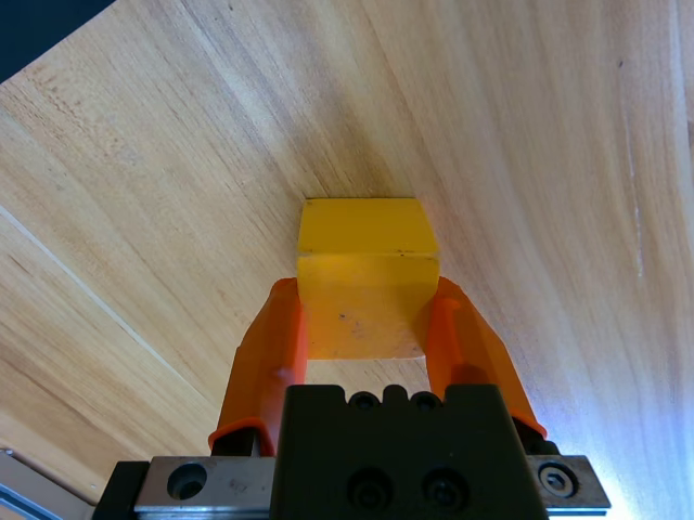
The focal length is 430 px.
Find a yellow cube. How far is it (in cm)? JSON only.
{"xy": [367, 249], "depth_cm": 11.8}
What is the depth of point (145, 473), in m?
0.08
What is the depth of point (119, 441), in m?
0.22
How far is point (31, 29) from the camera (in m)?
0.12
